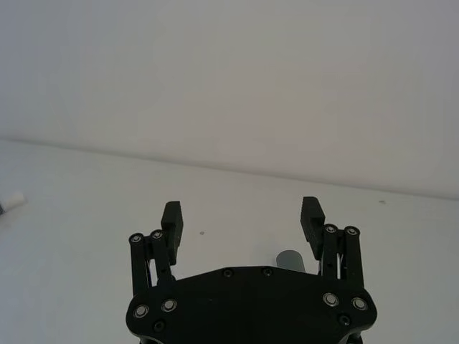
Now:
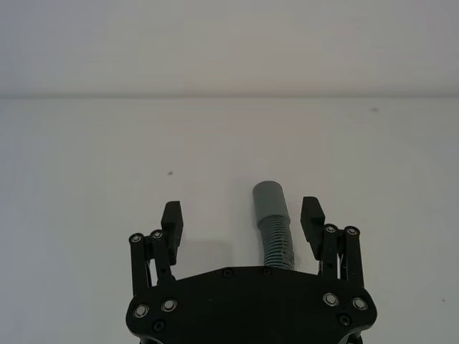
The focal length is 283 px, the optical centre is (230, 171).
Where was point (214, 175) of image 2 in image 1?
[241, 241]
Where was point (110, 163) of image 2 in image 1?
[152, 217]
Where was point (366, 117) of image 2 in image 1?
[374, 208]
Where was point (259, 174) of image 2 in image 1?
[281, 245]
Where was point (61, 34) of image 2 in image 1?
[130, 108]
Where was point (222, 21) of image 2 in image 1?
[261, 117]
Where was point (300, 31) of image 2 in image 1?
[322, 133]
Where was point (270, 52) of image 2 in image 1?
[295, 145]
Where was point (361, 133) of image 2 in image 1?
[369, 221]
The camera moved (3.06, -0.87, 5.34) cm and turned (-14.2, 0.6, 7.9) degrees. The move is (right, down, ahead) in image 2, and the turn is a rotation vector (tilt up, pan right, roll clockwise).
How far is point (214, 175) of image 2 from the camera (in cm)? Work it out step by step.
In image 1: (241, 241)
Lens distortion: small
Corrected for the turn = (241, 241) rotated by (14.2, -0.6, -7.9) degrees = (242, 168)
Shift in x = 242 - 214 = 28 px
Pixels from centre = 242 - 230 = 12 px
Depth = (focal length · move right - pixels from centre · move ahead) / shift = (283 · 3.06 - 12 · 5.34) / 28 = (865.98 - 64.08) / 28 = 801.9 / 28 = 28.6 cm
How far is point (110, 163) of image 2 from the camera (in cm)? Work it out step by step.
In image 1: (152, 217)
Lens distortion: small
Corrected for the turn = (152, 217) rotated by (14.2, -0.6, -7.9) degrees = (152, 157)
Shift in x = 152 - 110 = 42 px
Pixels from centre = 152 - 230 = -78 px
Depth = (focal length · move right - pixels from centre · move ahead) / shift = (283 · 3.06 - (-78) · 5.34) / 42 = (865.98 - (-416.52)) / 42 = 1282.5 / 42 = 30.5 cm
